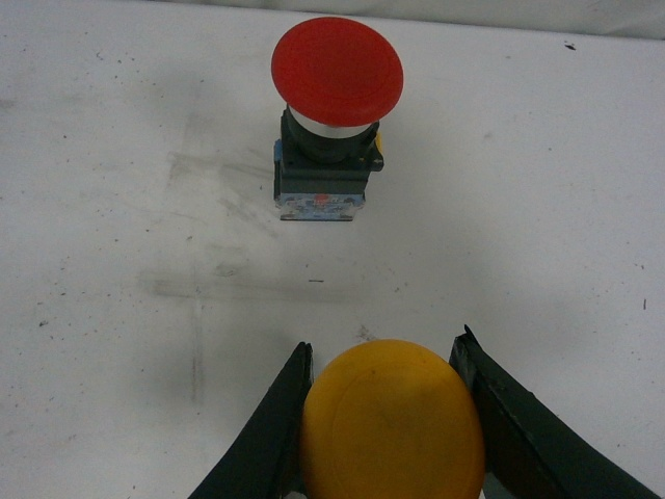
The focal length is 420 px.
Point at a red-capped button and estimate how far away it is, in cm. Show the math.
Position in the image: (338, 73)
Edges: (274, 51), (400, 93)
Size in pixels = √((400 − 274)² + (93 − 51)²) = 133 px
Real size ≈ 3.8 cm
Distance from the camera = focal length × real size / size in pixels = 420 × 3.8 / 133 = 12.0 cm
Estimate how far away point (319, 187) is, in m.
0.15
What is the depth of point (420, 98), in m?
0.21
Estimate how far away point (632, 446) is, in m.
0.17
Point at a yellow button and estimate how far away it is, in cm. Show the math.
Position in the image: (391, 428)
Edges: (302, 419), (477, 419)
Size in pixels = 477 − 302 = 175 px
Real size ≈ 3.4 cm
Distance from the camera = focal length × real size / size in pixels = 420 × 3.4 / 175 = 8.2 cm
